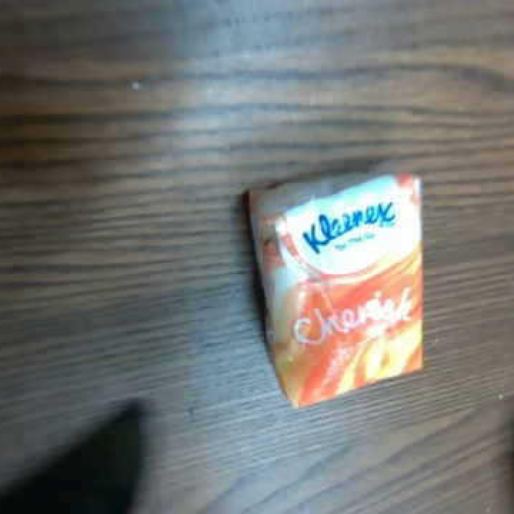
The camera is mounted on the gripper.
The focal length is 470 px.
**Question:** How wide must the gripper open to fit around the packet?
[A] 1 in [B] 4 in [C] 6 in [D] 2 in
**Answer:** [D] 2 in

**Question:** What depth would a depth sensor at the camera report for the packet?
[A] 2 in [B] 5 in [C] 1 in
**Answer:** [B] 5 in

